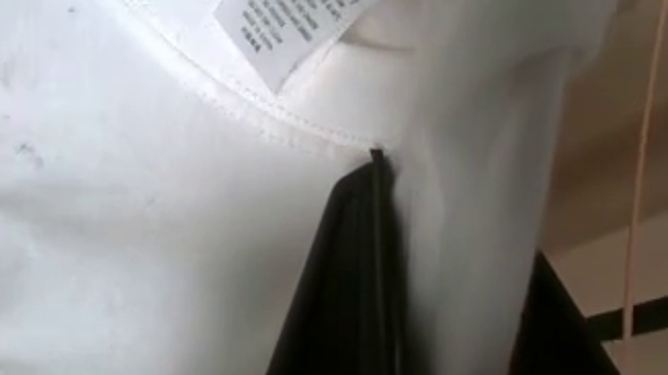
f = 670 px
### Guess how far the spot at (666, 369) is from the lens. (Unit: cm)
73.0 cm

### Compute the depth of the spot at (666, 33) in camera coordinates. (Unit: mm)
584 mm

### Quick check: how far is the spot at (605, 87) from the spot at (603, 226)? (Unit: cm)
16.0 cm

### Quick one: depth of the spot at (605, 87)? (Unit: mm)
655 mm

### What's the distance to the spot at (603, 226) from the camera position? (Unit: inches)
28.3 in

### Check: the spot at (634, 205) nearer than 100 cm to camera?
Yes

